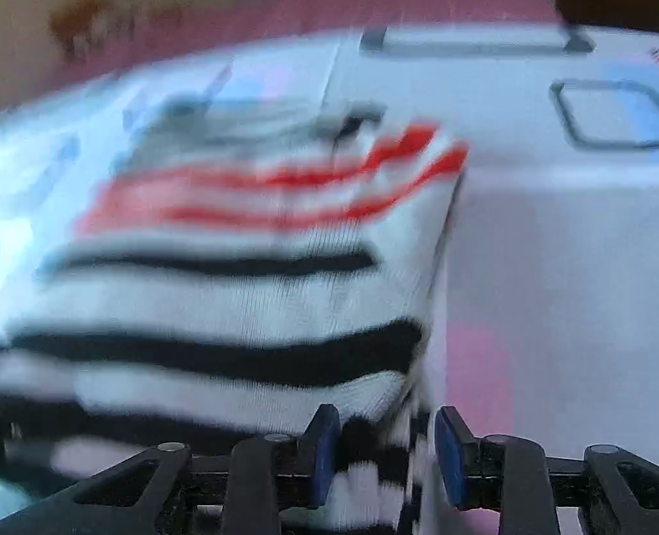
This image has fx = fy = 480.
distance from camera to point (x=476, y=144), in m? About 0.301 meters.
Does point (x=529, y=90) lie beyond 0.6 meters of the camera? Nope.
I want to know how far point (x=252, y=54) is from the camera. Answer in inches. About 19.5 inches.
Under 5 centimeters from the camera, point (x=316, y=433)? Nope.
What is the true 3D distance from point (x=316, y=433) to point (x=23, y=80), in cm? About 183.3 centimeters.
